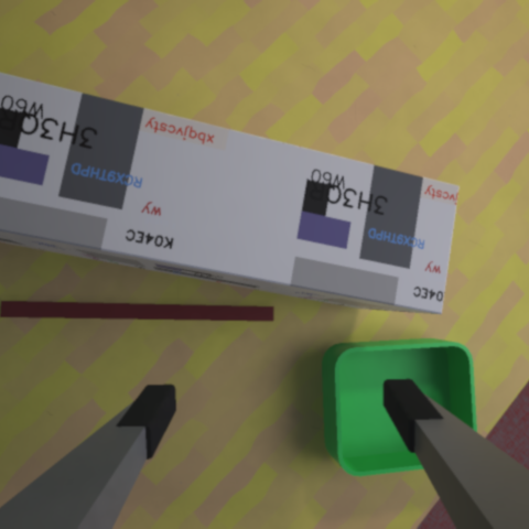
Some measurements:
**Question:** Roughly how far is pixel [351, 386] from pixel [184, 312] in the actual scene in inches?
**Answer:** 5.0 in

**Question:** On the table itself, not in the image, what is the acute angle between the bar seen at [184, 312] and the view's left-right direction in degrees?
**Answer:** 2°

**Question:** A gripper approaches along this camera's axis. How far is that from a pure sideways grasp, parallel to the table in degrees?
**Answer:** 80°

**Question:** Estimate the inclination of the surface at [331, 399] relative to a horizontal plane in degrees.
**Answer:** 89°

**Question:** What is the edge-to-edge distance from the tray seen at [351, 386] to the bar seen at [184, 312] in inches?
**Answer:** 1.7 in

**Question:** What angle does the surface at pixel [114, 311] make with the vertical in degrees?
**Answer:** 90°

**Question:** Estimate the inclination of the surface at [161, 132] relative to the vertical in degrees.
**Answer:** 90°

